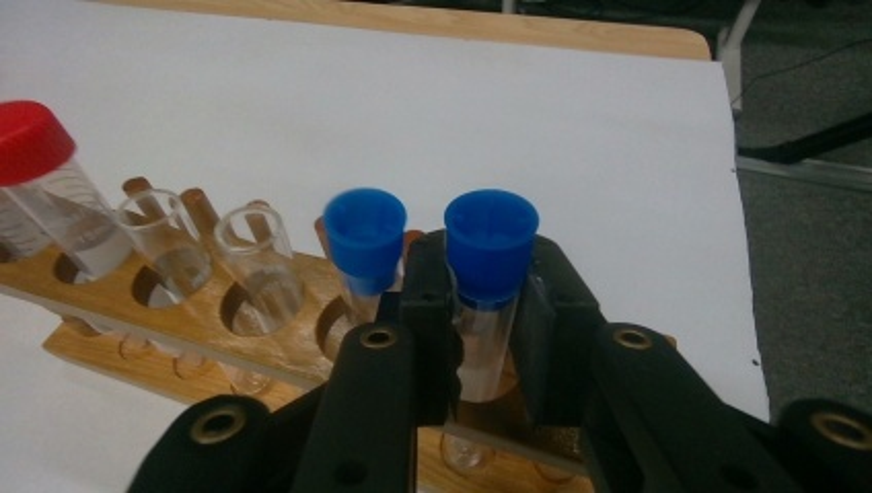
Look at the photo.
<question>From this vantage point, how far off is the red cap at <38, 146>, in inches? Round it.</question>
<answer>4 in</answer>
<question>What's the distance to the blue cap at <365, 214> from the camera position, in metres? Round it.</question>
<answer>0.08 m</answer>
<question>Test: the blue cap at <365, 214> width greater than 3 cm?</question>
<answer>no</answer>
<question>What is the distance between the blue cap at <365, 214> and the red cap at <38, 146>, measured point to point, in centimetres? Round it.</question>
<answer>8 cm</answer>
